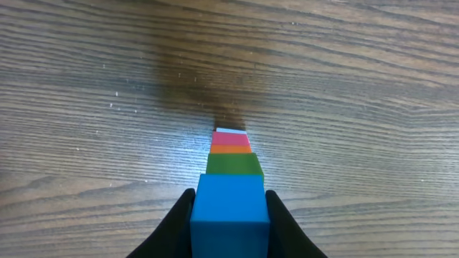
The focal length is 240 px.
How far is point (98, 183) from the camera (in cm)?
21.3
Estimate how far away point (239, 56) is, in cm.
18.9
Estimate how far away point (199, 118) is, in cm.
20.1
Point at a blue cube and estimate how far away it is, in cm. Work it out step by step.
Location: (230, 218)
Edge pixels: (191, 216), (267, 216)
Span in the image = 267 - 191 = 76 px
Actual span: about 2.5 cm
Depth = focal length * actual span / span in the image = 240 * 2.5 / 76 = 7.9 cm
